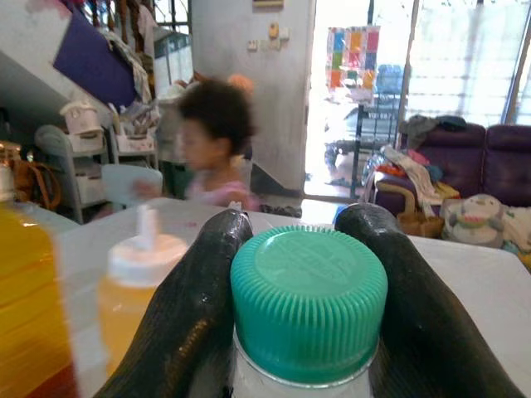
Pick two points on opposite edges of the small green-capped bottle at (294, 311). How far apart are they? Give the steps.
Actual size ≈ 2.7 cm
Edge pixels: (234, 311), (384, 311)
Apparent size = 384 - 234 = 150 px
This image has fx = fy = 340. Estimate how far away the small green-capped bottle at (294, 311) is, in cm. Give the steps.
Distance from the camera = focal length × actual size / apparent size = 340 × 2.7 / 150 = 6.1 cm
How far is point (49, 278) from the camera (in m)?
0.210
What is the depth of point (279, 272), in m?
0.063
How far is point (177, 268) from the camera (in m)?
0.068
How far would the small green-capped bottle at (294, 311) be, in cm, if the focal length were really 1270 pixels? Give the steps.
Distance from the camera = focal length × actual size / apparent size = 1270 × 2.7 / 150 = 22.9 cm
